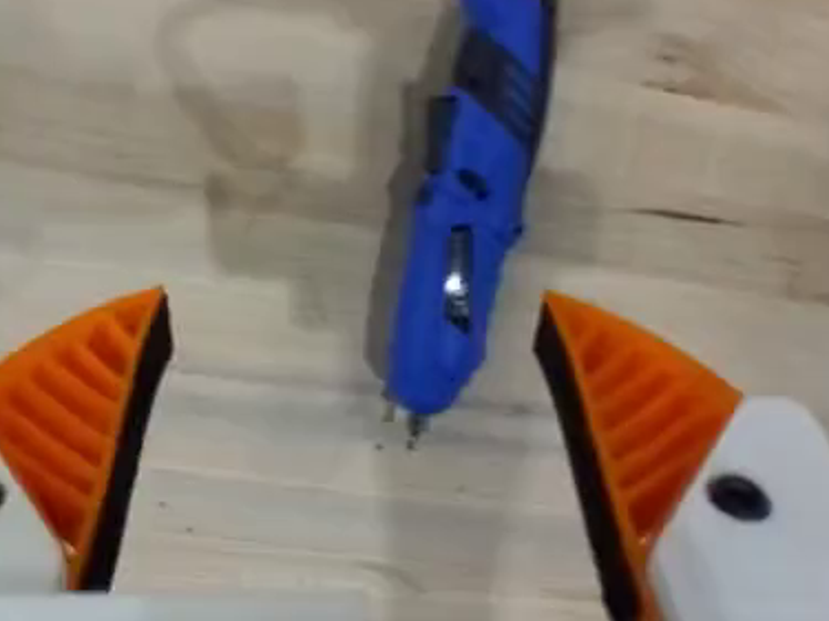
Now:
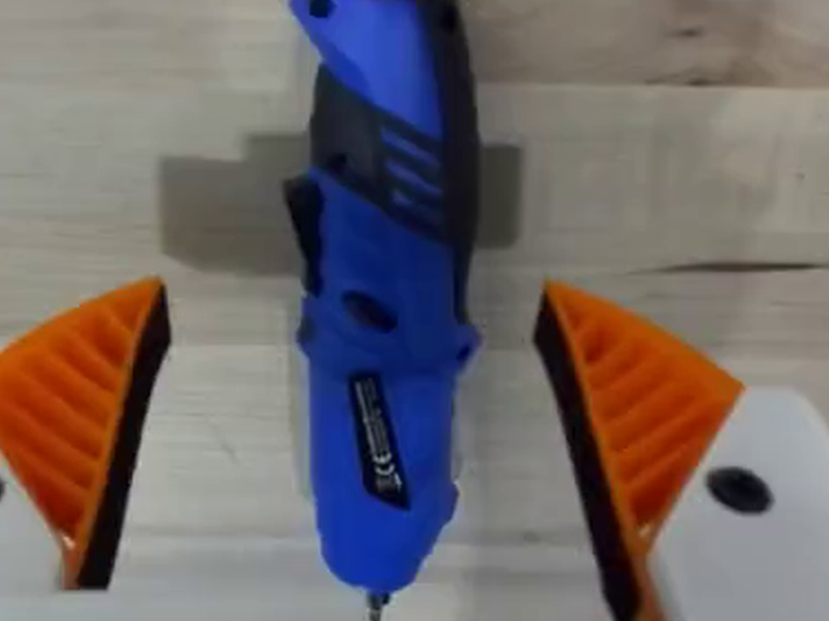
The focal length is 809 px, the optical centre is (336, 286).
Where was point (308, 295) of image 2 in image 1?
[426, 171]
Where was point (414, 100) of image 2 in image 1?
[530, 54]
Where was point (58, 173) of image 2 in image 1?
[260, 76]
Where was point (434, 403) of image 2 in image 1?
[500, 258]
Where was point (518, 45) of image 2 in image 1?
[571, 46]
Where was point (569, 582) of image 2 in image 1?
[539, 445]
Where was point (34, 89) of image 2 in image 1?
[261, 15]
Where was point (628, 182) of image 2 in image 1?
[622, 147]
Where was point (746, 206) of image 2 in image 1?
[687, 175]
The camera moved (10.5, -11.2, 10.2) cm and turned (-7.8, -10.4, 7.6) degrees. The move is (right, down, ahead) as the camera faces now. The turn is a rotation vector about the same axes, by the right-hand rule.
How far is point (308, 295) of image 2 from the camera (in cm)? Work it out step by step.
Same point in image 1: (426, 171)
Lens distortion: small
Without the rotation = (426, 171) rotated by (7.8, 10.4, -7.6) degrees = (559, 27)
Parallax in y = 27 − 295 = -268 px
Pixels from centre = 27 − 286 = -259 px
Depth = (focal length × move down − pixels from centre × move ahead) ÷ parallax = (809 × (-11.2) − (-259) × 10.2) ÷ (-268) = (-9060.8 − (-2641.8)) ÷ (-268) = -6419 ÷ (-268) = 24.0 cm
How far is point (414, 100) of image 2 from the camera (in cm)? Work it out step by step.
Same point in image 1: (530, 54)
Lens distortion: small
Without the rotation = (530, 54) rotated by (7.8, 10.4, -7.6) degrees = (665, -127)
Parallax in x = 665 − 414 = 251 px
Pixels from centre = 665 − 336 = 329 px
Depth = (focal length × move right − pixels from centre × move ahead) ÷ parallax = (809 × 10.5 − 329 × 10.2) ÷ 251 = (8494.5 − 3355.8) ÷ 251 = 5138.7 ÷ 251 = 20.5 cm
